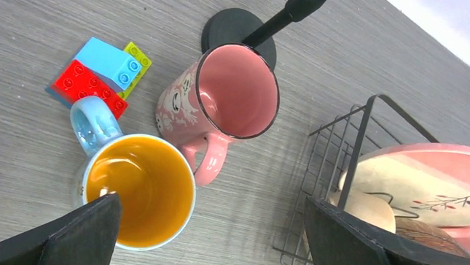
Using clock directions with 12 straight ahead, is the large pink-and-cream plate at (453, 185) nearer 3 o'clock or 9 o'clock for someone in front of the camera facing it?
Answer: 9 o'clock
Scanning the photo from its left edge to its right, does the centre come before or after the large pink-and-cream plate at (453, 185)?
Answer: before
